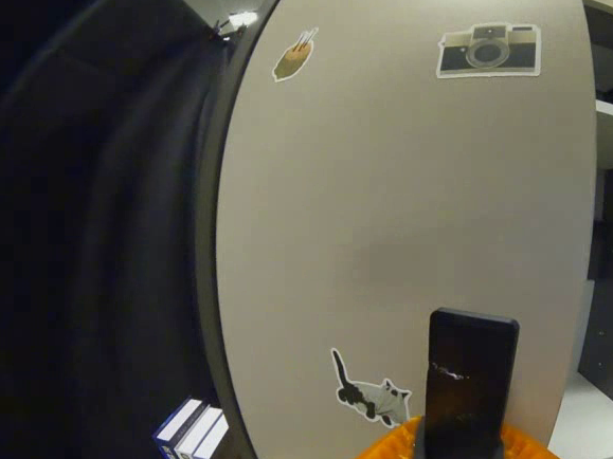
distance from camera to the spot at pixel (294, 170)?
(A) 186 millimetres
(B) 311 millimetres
(A)
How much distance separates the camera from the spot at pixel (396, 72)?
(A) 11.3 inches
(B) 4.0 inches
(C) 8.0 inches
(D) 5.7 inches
(D)
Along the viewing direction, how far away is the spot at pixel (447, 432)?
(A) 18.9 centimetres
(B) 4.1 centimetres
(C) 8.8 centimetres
(C)
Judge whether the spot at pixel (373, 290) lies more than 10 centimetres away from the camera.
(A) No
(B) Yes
(B)
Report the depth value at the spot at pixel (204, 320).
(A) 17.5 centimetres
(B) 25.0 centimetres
(B)
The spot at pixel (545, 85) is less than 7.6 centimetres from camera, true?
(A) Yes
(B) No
(B)
